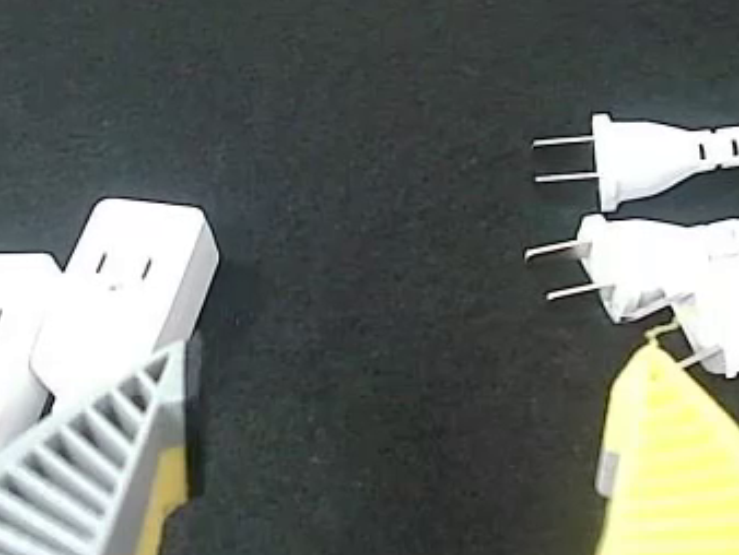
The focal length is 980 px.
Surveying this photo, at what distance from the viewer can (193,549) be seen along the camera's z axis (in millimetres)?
218

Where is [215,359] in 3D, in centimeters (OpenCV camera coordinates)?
(-3.9, 2.1, 24.9)

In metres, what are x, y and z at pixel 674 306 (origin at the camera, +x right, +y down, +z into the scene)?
(0.072, 0.007, 0.244)

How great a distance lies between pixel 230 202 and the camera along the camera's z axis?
282 mm

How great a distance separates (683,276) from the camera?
0.24 meters

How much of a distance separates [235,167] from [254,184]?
0.034 ft

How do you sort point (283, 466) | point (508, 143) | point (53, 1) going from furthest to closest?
point (53, 1) > point (508, 143) > point (283, 466)

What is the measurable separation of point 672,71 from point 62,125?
0.19m

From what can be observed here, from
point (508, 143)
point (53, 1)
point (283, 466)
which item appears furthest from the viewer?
point (53, 1)

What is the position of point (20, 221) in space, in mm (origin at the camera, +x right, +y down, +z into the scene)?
(-104, -16, 285)

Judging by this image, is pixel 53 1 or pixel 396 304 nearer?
pixel 396 304

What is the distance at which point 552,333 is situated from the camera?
0.25 metres

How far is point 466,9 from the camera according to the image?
325 millimetres

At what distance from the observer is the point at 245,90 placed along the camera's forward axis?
312 millimetres

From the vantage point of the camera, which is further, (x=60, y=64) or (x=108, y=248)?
(x=60, y=64)

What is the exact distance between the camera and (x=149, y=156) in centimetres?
29.9

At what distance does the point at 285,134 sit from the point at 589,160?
0.290 feet

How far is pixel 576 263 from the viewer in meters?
0.26

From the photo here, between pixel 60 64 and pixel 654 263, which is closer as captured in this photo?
pixel 654 263

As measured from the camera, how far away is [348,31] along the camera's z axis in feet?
1.07

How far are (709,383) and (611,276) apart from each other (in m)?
0.03

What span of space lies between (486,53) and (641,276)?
10.1 centimetres

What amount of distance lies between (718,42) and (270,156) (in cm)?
13.7
